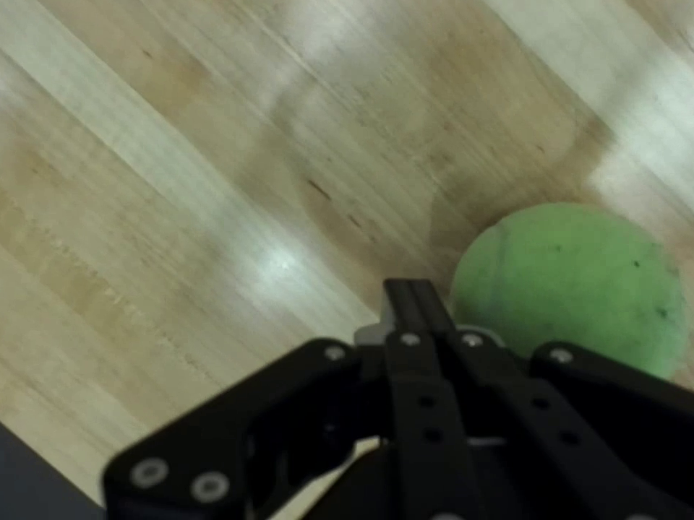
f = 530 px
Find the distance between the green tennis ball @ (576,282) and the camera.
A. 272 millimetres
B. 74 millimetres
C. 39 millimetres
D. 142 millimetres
D

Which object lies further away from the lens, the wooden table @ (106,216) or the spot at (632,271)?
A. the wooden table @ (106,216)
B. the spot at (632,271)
A

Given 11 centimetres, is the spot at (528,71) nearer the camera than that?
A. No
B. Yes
A

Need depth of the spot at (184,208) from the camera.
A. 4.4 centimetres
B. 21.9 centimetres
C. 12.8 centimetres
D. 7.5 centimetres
B

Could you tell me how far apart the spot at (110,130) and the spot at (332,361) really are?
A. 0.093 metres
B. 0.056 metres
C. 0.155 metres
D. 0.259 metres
C

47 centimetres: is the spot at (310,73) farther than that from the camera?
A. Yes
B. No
B

